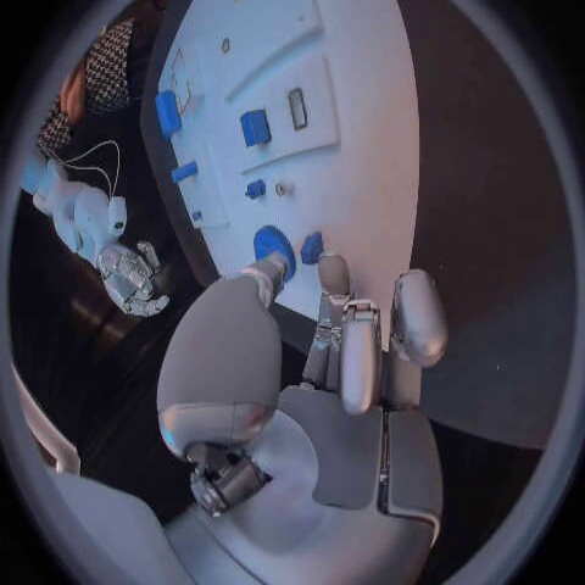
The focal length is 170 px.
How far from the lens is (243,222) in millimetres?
213

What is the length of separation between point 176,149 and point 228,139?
0.188 metres

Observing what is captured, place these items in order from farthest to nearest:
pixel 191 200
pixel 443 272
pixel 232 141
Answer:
pixel 191 200 > pixel 232 141 > pixel 443 272

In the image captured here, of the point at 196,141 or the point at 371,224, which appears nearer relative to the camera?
the point at 371,224

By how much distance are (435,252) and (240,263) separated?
0.276 m

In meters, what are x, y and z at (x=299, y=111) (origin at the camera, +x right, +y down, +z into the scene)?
(0.003, -0.103, 0.092)

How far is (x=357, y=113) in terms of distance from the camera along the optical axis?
0.253 ft

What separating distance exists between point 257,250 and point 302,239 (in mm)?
62

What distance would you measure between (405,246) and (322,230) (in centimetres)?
7.1

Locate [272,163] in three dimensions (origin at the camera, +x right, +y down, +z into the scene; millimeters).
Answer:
(-21, -96, 137)

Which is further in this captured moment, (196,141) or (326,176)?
(196,141)

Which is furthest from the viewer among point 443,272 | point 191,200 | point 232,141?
point 191,200

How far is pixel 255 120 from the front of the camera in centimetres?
10.0

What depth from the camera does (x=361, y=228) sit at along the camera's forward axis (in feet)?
0.396

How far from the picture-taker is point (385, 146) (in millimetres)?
79

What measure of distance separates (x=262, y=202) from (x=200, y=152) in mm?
125

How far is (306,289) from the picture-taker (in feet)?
0.667

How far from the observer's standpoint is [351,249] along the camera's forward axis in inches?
5.36

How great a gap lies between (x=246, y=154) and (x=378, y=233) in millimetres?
136

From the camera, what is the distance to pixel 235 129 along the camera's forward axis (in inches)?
5.16

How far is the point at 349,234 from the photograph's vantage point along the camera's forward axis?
0.130m

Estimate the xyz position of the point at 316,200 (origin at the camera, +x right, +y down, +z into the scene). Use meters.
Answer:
(0.018, -0.062, 0.131)

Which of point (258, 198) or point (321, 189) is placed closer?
point (321, 189)
